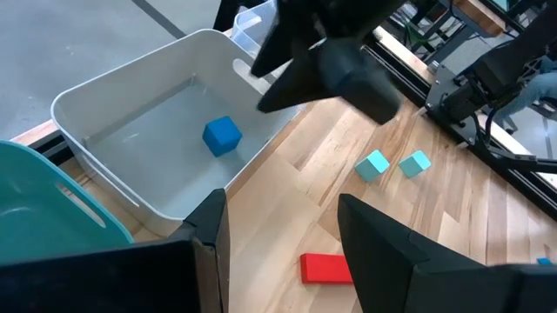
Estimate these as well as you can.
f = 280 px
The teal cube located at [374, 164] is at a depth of thirty-nine centimetres.
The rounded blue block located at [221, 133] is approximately four centimetres in width.
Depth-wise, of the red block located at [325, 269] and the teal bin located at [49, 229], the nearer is the teal bin.
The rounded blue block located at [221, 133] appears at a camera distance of thirty centimetres.
